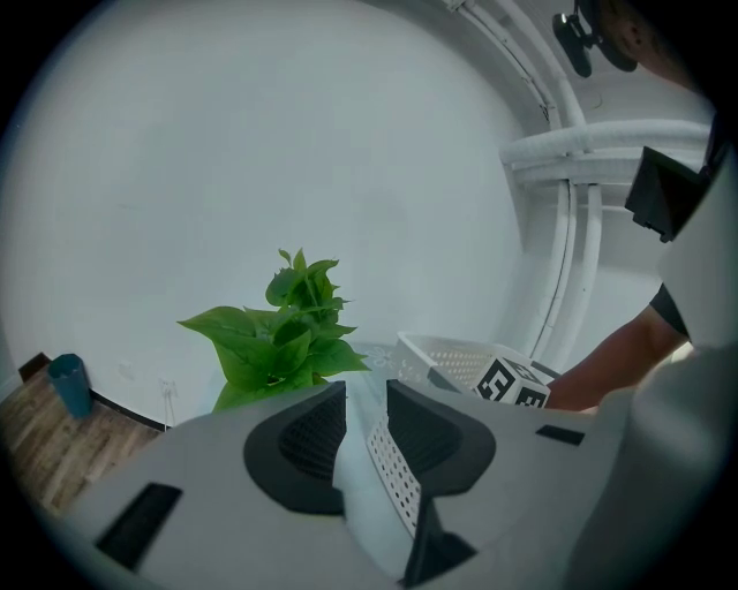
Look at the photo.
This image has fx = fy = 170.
farther target (pixel (209, 246), pixel (490, 258)) = pixel (490, 258)
depth order pixel (292, 211) vs pixel (516, 331) - farther = pixel (516, 331)
depth reading for pixel (389, 239) = 24.0 inches
